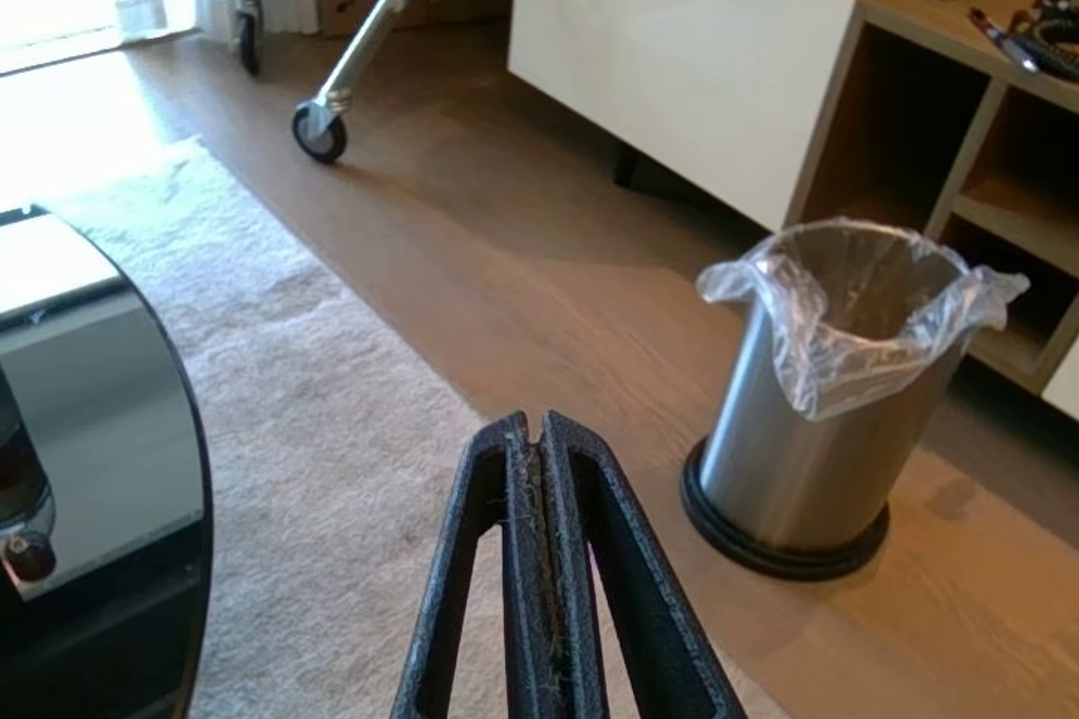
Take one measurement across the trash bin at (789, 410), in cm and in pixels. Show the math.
True size ≈ 36.3 cm
Opposite edges: (714, 544), (893, 229)
Apparent size = √((893 - 714)² + (544 - 229)²) = 362 px
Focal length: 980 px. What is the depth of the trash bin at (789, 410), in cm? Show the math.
Depth = focal length · true size / apparent size = 980 · 36.3 / 362 = 98.3 cm
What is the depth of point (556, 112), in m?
1.77
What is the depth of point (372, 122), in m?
1.73
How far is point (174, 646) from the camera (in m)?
0.43
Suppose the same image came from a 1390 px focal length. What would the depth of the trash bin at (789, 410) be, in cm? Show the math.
Depth = focal length · true size / apparent size = 1390 · 36.3 / 362 = 139.4 cm
